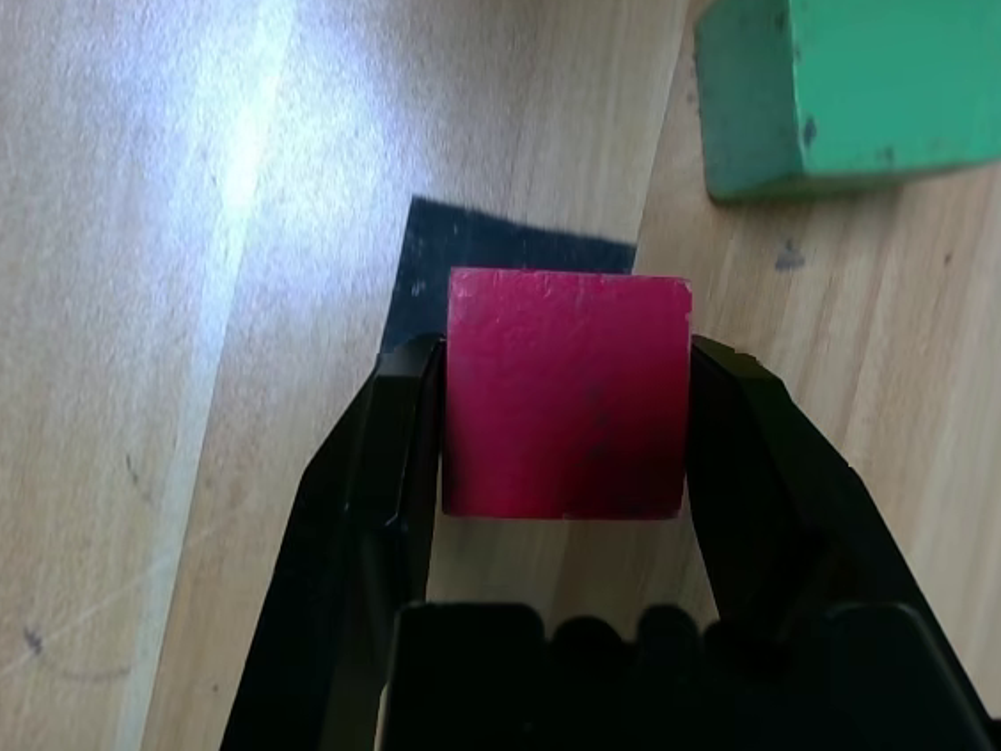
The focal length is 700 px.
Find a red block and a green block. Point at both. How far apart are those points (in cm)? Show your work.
Red block: at (568, 364), depth ≈ 11.4 cm
Green block: at (856, 57), depth ≈ 11.4 cm
Gap in the image plane ≈ 6.9 cm
Depth gap = 11.4 − 11.4 = 0.0 cm
Total distance = √(gap in the image plane² + depth gap²) = √(6.9² + 0.0²) = 6.9 cm
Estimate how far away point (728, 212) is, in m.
0.153
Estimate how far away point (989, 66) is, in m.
0.116
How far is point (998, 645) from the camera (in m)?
0.164
